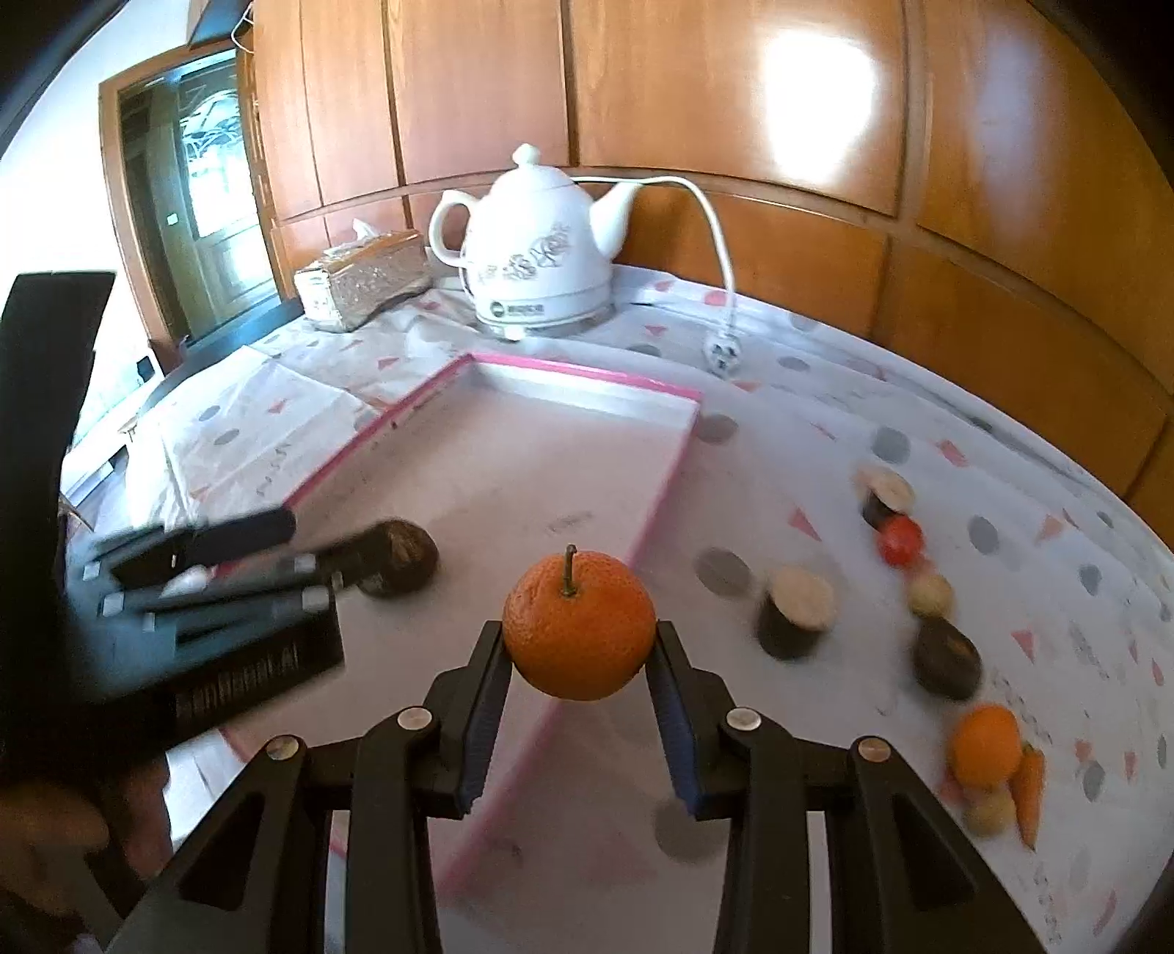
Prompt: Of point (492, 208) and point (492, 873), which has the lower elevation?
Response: point (492, 873)

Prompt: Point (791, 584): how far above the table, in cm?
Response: 2.1

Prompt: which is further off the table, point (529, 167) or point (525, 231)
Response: point (529, 167)

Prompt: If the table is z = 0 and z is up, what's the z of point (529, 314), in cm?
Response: 2.4

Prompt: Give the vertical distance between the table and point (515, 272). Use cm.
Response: 6.9

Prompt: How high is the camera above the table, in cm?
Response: 17.6

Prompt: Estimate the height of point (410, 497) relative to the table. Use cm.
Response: 0.0

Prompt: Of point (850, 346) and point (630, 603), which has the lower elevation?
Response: point (850, 346)

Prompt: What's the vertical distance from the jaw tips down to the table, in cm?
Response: 5.9

